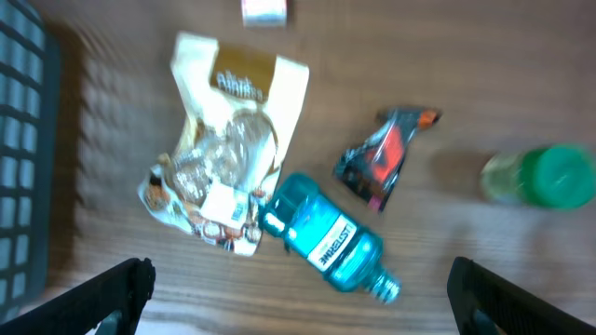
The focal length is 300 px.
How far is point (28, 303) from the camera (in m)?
0.329
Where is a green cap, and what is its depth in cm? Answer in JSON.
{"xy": [557, 178], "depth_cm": 29.6}
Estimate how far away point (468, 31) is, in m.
0.396
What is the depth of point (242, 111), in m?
0.329
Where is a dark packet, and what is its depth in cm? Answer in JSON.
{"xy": [367, 170], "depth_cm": 34.8}
